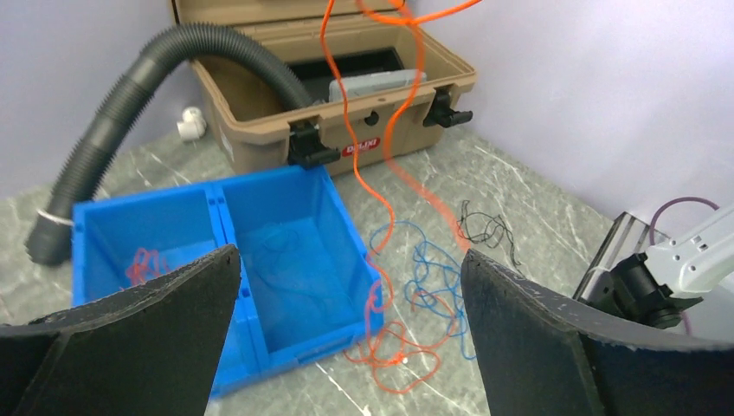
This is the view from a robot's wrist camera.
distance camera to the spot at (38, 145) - 54.0 centimeters
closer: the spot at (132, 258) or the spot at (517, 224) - the spot at (132, 258)
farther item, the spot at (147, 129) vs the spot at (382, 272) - the spot at (147, 129)
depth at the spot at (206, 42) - 52.0 centimeters
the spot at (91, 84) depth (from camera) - 54.7 centimeters
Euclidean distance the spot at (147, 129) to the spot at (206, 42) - 22.8 centimeters
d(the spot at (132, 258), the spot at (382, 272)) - 34.6 centimeters
